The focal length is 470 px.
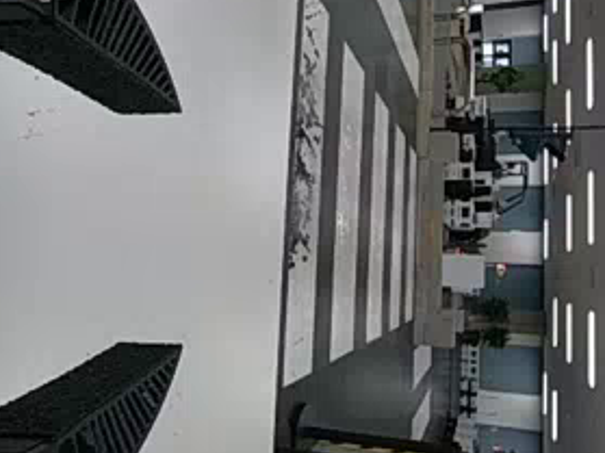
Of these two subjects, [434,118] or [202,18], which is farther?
[434,118]

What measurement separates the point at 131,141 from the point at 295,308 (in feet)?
7.468

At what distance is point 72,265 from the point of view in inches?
13.61

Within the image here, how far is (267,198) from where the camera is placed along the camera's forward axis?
61.6 centimetres

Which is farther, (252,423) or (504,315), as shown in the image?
(504,315)

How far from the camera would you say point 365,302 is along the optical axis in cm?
394.4

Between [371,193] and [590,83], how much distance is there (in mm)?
5907

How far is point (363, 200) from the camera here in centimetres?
385.5

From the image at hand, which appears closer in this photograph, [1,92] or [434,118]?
[1,92]

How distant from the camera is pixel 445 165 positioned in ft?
26.346

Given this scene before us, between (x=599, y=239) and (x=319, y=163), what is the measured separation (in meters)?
6.118

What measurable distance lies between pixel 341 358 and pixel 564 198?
8926 millimetres

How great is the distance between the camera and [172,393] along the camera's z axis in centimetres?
44.3

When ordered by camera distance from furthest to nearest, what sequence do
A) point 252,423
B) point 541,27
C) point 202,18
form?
point 541,27 → point 252,423 → point 202,18

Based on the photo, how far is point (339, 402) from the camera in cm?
335.2

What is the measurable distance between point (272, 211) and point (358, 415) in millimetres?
3577

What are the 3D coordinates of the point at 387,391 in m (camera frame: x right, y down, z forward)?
(0.880, 1.705, 4.804)

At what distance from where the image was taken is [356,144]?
3650 mm

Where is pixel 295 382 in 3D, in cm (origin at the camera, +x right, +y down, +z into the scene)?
(-3.0, 86.6, 262.3)

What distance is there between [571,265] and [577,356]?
6.176ft

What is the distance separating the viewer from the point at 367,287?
404.1 cm

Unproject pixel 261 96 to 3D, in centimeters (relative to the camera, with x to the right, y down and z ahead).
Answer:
(-5.0, -16.3, 59.6)

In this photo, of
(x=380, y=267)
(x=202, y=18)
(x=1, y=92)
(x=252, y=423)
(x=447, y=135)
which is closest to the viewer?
(x=1, y=92)
